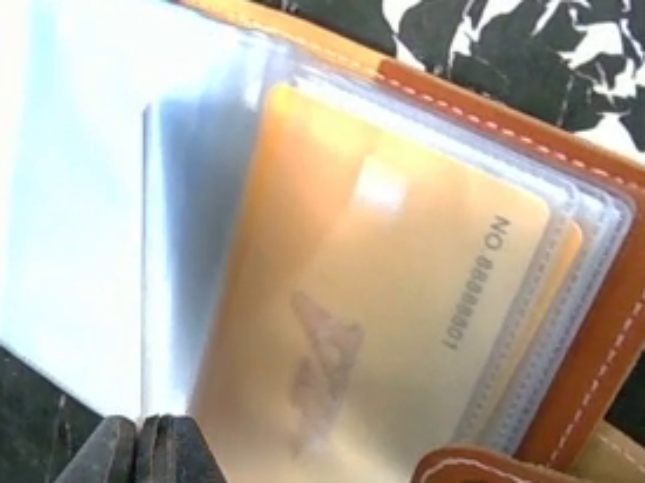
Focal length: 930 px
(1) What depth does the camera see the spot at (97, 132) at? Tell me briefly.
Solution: Maybe 19.0 centimetres.
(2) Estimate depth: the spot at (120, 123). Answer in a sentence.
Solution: It's 18.7 centimetres away.
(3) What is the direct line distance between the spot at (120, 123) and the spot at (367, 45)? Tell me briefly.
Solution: Straight line: 5.3 centimetres.
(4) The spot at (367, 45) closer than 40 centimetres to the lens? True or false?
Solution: true
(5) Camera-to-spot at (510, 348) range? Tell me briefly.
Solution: About 15.6 centimetres.
